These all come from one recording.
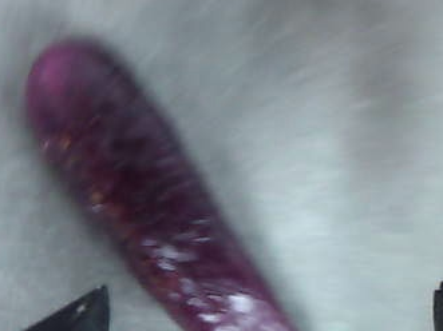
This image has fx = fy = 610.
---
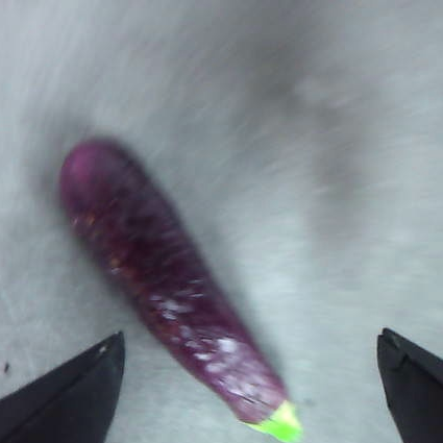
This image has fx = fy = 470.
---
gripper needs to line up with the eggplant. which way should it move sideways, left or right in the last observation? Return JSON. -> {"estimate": "left"}
